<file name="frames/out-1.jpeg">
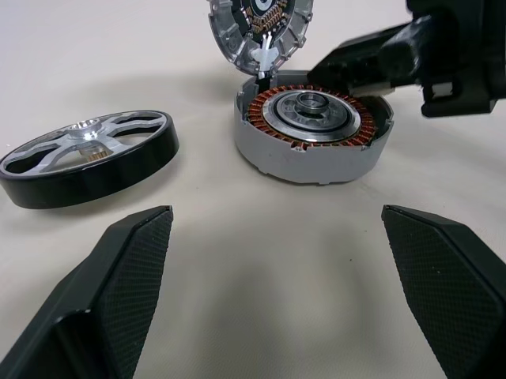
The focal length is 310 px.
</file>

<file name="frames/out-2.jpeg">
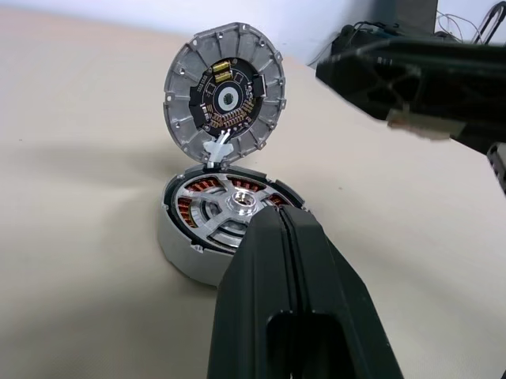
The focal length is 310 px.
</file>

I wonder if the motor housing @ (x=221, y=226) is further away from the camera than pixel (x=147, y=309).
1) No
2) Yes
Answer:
2) Yes
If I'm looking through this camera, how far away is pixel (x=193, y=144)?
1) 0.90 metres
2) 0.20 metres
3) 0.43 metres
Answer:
2) 0.20 metres
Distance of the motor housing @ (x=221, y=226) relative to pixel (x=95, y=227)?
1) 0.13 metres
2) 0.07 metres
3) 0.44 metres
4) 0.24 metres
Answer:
2) 0.07 metres
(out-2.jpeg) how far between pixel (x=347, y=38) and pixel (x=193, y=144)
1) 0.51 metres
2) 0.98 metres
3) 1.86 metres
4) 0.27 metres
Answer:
2) 0.98 metres
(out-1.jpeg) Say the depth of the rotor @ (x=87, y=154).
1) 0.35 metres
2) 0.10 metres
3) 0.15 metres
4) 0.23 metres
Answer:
3) 0.15 metres
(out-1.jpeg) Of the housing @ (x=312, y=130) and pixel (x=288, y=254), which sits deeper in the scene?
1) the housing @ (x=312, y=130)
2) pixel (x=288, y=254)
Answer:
1) the housing @ (x=312, y=130)
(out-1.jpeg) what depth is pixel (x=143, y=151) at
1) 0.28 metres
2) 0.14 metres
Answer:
2) 0.14 metres
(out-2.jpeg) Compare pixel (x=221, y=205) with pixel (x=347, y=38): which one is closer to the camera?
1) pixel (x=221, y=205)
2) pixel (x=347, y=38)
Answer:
1) pixel (x=221, y=205)
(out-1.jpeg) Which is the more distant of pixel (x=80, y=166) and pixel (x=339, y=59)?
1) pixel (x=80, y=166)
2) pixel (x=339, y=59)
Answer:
2) pixel (x=339, y=59)
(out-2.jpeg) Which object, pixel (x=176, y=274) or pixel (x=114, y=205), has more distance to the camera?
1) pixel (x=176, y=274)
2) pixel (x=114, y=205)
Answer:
2) pixel (x=114, y=205)
